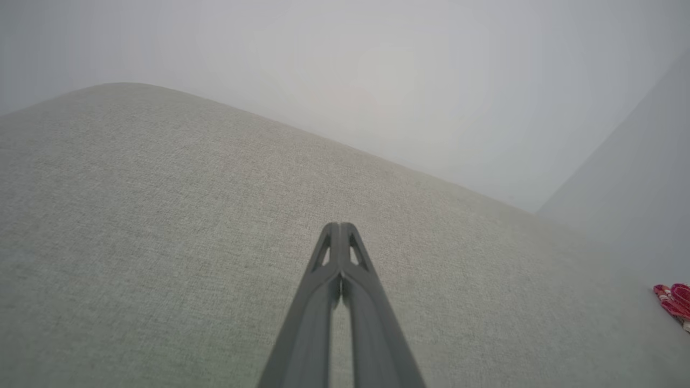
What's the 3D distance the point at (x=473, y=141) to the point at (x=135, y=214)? approximately 66.3 cm
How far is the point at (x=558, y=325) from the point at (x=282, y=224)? approximately 29.6 cm
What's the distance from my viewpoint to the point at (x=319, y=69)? approximately 55.8 cm
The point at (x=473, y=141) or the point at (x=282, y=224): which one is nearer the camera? the point at (x=282, y=224)
